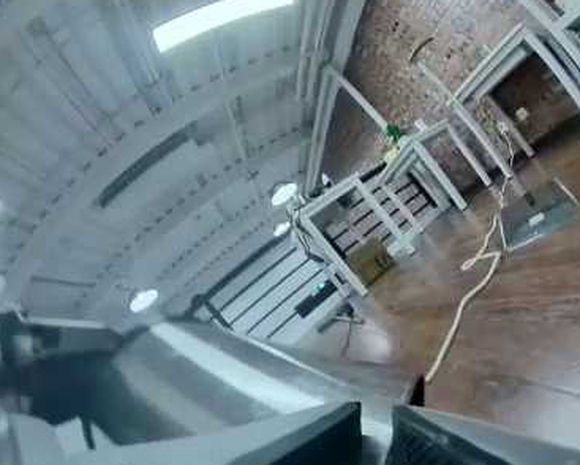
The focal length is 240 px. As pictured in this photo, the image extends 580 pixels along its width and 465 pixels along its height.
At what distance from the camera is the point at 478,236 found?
2.509 ft

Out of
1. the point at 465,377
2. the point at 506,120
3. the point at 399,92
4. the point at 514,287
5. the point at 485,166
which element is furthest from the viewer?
the point at 399,92

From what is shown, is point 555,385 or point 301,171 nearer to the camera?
point 555,385

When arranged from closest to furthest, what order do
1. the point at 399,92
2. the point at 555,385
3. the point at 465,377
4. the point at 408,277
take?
the point at 555,385 → the point at 465,377 → the point at 408,277 → the point at 399,92

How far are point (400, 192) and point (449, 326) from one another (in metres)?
2.810

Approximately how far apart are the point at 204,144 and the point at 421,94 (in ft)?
8.793

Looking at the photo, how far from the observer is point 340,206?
1.879 m

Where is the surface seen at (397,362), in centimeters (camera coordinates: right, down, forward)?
(23.4, 30.1, 45.3)

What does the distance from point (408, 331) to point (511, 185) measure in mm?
1278

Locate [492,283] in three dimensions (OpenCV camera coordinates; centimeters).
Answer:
(45.7, 10.3, 40.3)

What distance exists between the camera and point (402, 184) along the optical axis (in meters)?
2.849

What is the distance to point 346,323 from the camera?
1218 millimetres

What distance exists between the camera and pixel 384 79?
2561mm

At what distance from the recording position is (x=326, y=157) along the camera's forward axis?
16.242 feet

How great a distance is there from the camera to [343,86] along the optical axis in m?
3.064

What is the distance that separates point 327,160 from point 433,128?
10.627 ft

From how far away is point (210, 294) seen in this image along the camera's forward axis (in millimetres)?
2396

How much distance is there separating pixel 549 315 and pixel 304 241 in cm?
158.6

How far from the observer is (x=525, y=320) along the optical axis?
23.2 cm

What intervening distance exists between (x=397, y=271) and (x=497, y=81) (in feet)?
4.904

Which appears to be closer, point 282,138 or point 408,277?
point 408,277

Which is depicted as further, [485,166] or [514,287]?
[485,166]

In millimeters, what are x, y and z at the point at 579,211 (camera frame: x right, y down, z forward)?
(670, -103, 305)
